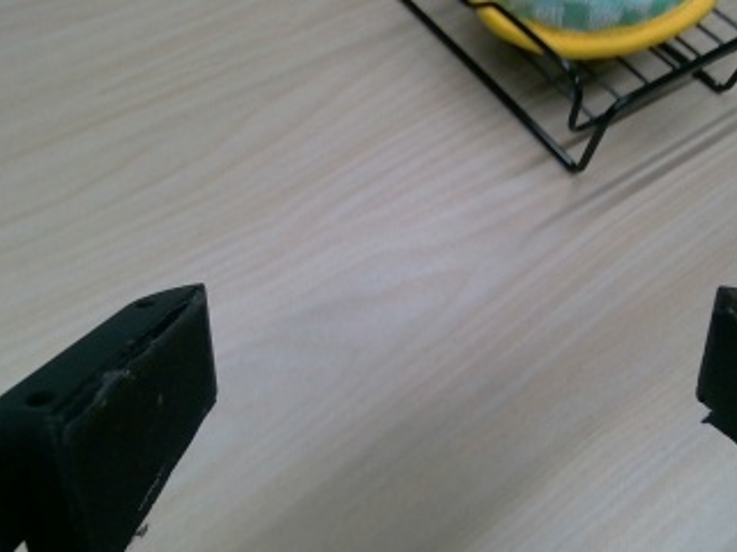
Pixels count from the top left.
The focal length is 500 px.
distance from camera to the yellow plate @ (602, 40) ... 20.2 centimeters
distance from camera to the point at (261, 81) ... 26.7 centimeters
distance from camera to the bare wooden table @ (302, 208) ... 22.9 centimeters
